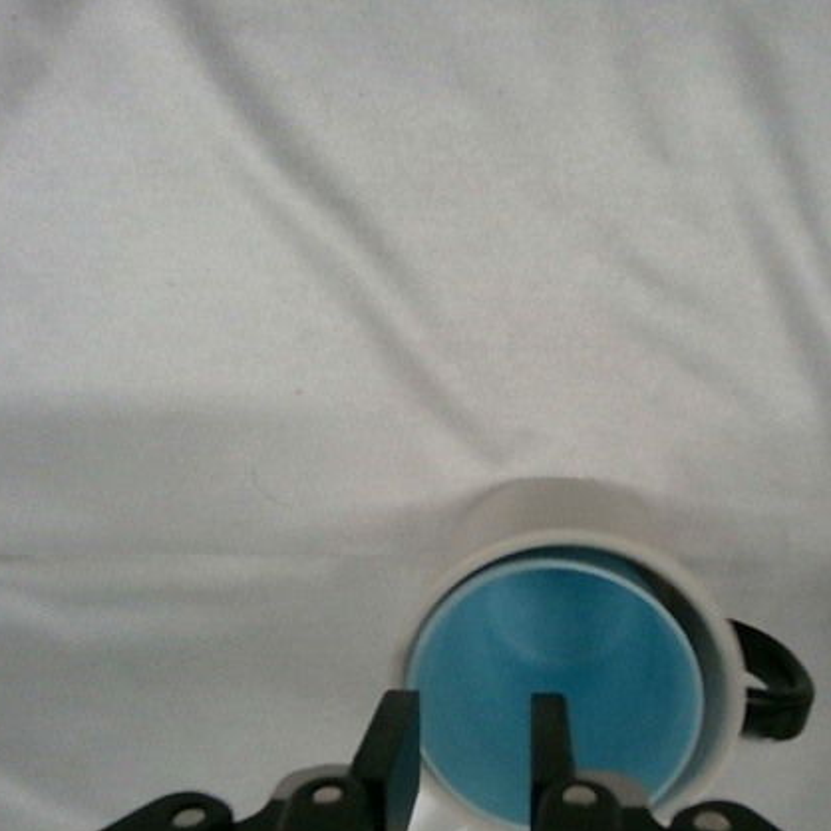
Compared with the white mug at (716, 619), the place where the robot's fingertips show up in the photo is lower.
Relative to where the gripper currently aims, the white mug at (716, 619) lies 66 mm to the right and 14 mm up.
